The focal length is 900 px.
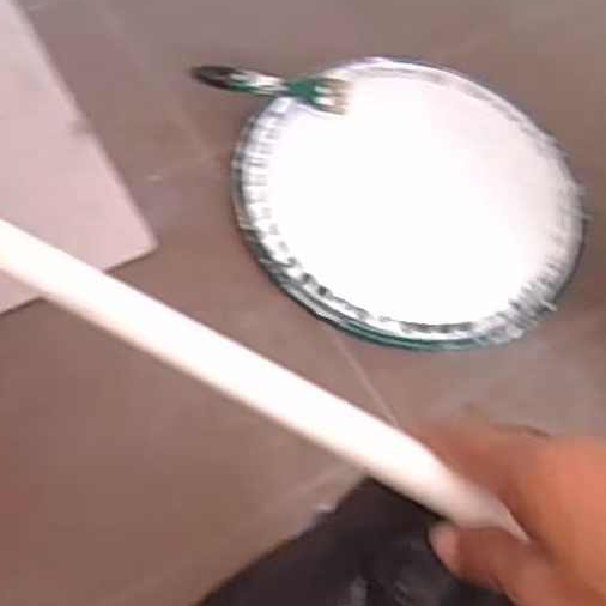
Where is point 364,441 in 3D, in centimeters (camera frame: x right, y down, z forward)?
(2.5, 5.8, 38.2)

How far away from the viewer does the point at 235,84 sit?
0.854m

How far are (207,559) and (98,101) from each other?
1.453 feet

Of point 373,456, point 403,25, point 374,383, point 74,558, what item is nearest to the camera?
point 373,456

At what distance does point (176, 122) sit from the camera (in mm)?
841

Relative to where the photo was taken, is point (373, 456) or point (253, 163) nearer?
point (373, 456)

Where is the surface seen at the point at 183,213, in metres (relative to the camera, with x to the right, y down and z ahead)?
(-0.107, -0.080, 0.792)

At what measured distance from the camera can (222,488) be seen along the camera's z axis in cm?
68.9

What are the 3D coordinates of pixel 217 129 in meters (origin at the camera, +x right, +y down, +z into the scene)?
(-0.081, -0.165, 0.841)

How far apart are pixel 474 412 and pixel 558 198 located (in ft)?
0.738

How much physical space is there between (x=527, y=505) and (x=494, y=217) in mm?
525

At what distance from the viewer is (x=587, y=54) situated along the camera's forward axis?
3.363 ft

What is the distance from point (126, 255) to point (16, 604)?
28.9 centimetres

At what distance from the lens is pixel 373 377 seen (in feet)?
2.478

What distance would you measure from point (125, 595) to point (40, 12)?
630 millimetres

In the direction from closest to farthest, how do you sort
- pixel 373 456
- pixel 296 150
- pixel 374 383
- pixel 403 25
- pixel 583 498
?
pixel 583 498
pixel 373 456
pixel 374 383
pixel 296 150
pixel 403 25

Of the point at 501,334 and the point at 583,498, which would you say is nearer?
the point at 583,498

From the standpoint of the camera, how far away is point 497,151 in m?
0.864

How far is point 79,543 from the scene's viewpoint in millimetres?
648

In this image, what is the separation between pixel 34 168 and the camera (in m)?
0.790

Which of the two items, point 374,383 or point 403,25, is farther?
point 403,25

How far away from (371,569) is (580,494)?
0.501 ft

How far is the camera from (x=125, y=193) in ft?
2.596
